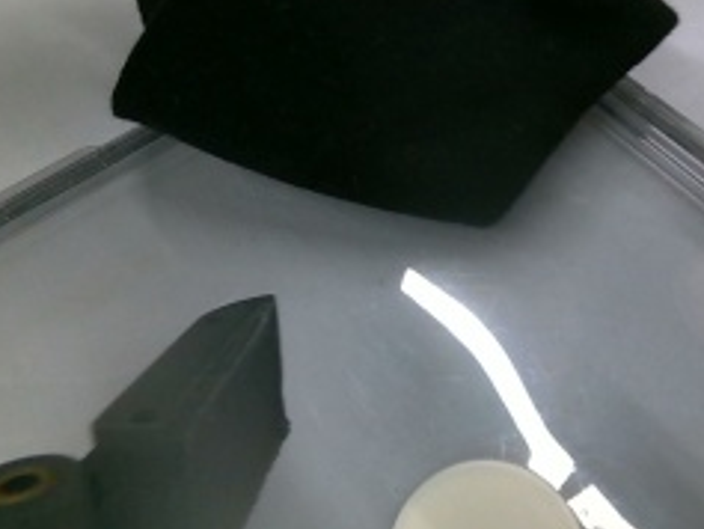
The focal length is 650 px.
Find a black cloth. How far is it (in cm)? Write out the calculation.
Location: (384, 66)
Edges: (120, 80), (613, 80)
Size in pixels = 613 − 120 = 493 px
True size ≈ 11.1 cm
Depth = focal length × true size / size in pixels = 650 × 11.1 / 493 = 14.6 cm
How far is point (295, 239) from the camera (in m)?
0.162
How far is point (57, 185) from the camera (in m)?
0.180
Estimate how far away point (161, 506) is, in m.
0.063
